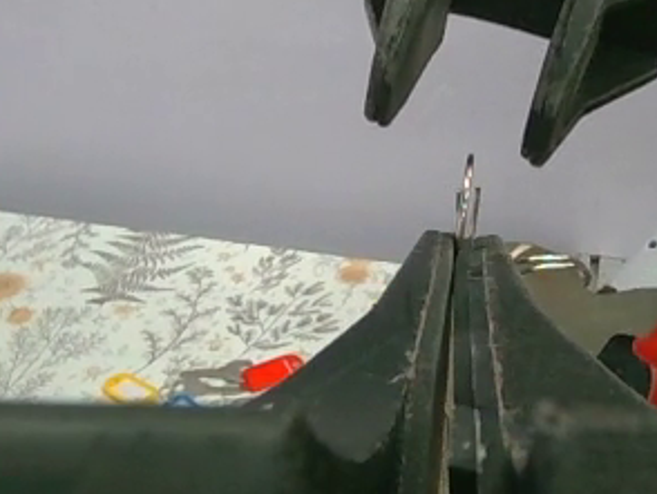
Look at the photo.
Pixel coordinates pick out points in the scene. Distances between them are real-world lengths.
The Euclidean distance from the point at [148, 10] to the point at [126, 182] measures 18.9 cm.
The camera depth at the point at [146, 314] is 75.9 cm.
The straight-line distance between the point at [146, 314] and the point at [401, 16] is 63.1 cm.
